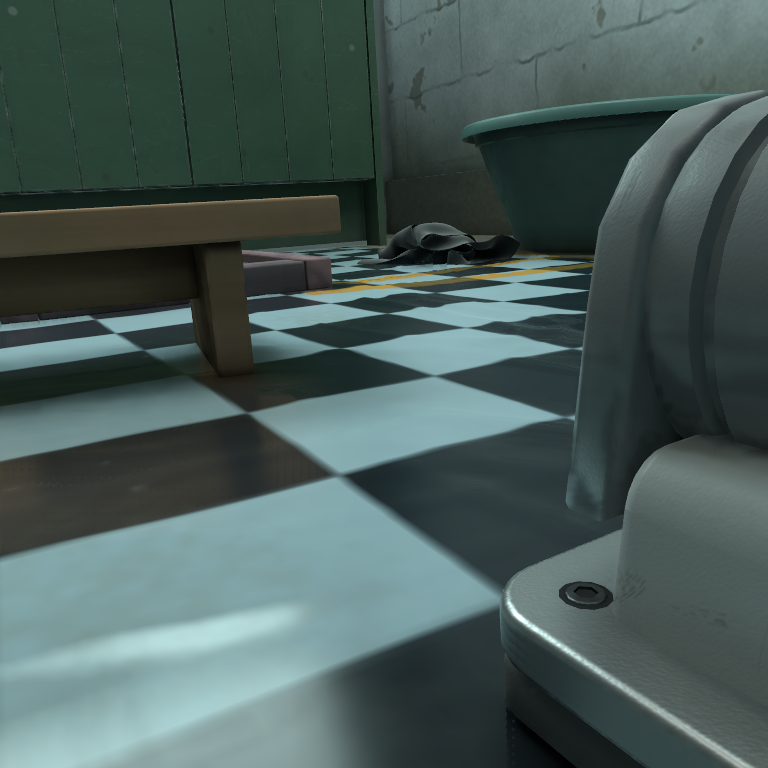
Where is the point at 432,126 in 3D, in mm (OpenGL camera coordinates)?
(138, 735, -2018)

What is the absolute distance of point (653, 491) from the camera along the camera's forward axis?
103 mm

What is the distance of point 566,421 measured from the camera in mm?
279

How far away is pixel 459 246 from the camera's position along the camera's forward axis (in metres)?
1.041

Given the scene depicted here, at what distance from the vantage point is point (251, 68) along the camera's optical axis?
4.683 ft

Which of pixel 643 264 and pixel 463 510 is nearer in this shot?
pixel 643 264

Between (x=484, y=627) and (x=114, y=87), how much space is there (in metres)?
1.415

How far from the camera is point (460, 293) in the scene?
0.691 meters

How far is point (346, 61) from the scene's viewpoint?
151.8 cm

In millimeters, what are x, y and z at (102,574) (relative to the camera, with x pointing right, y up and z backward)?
(-72, -48, -180)

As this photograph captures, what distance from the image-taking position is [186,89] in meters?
1.377

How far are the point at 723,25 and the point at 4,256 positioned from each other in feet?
4.202

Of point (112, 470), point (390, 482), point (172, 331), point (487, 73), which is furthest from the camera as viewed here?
point (487, 73)

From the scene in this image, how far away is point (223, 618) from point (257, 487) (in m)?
0.078

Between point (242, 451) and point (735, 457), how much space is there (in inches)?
7.74

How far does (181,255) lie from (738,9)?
117.0 centimetres

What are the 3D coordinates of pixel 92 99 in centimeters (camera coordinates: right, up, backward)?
(-53.7, 52.4, -130.3)

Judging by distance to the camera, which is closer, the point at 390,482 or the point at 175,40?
the point at 390,482

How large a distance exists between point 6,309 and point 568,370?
1.012ft

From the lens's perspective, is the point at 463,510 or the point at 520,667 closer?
the point at 520,667

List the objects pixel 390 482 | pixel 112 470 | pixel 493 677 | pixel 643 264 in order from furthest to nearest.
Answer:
pixel 112 470 > pixel 390 482 > pixel 493 677 > pixel 643 264

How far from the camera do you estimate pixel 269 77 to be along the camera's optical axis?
56.99 inches

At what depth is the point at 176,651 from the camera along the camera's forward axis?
0.146 m
